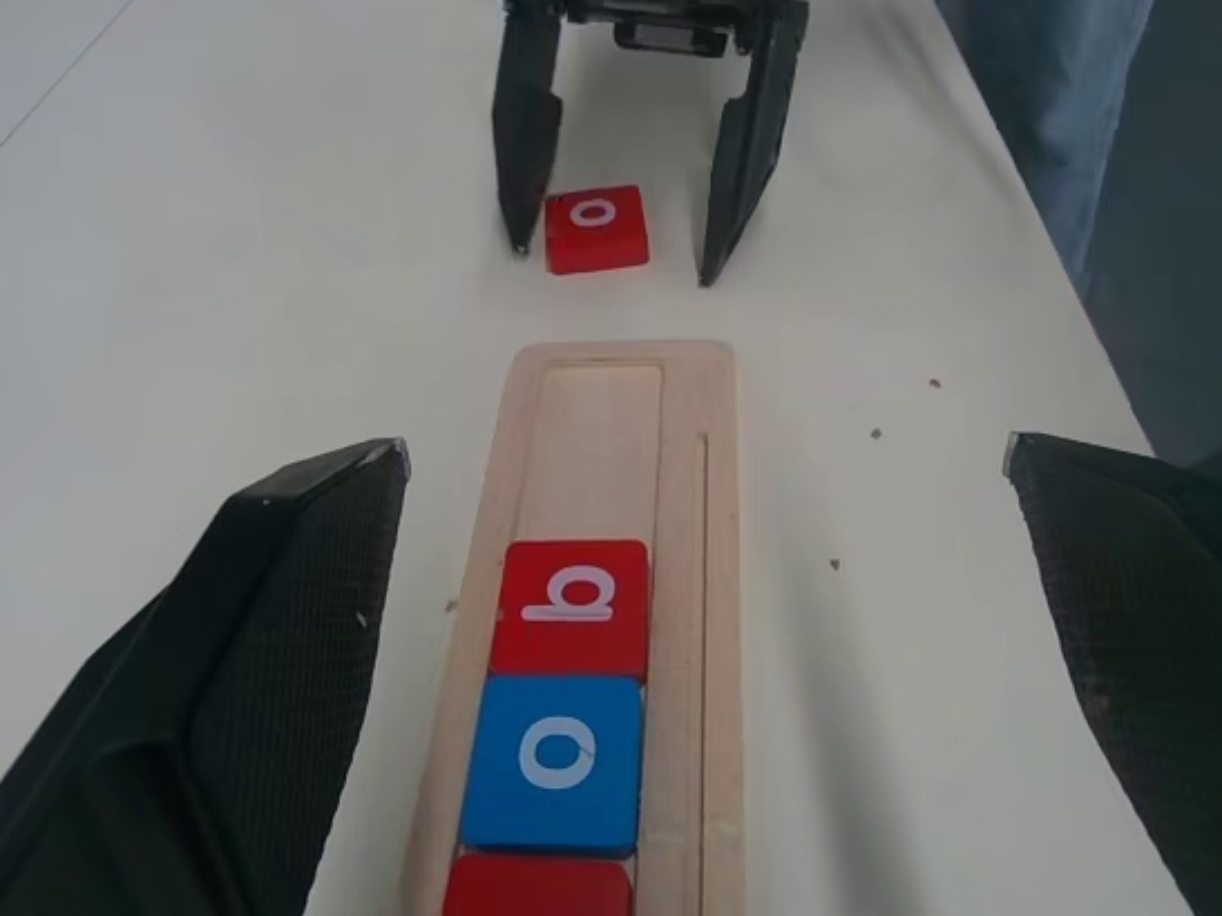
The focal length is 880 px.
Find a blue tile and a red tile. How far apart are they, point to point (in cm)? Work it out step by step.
Blue tile: pixel (557, 758), depth ≈ 14.3 cm
Red tile: pixel (573, 615), depth ≈ 16.0 cm
Gap in the image plane ≈ 1.9 cm
Depth gap = 16.0 - 14.3 = 1.7 cm
Distance = √(gap in the image plane² + depth gap²) = √(1.9² + 1.7²) = 2.5 cm
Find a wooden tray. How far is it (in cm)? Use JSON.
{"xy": [617, 434], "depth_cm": 21.1}
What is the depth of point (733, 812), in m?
0.14
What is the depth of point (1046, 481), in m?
0.09
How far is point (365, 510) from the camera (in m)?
0.09
